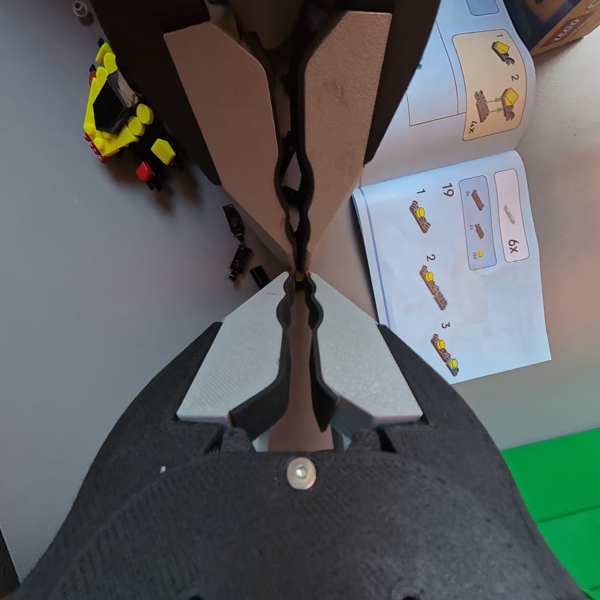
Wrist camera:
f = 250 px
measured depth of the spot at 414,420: 6.4 cm
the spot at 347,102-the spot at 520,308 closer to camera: The spot at 347,102
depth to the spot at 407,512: 4.5 cm
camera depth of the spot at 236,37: 7.0 cm
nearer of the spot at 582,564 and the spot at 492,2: The spot at 582,564
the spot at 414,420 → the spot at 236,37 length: 11.4 cm
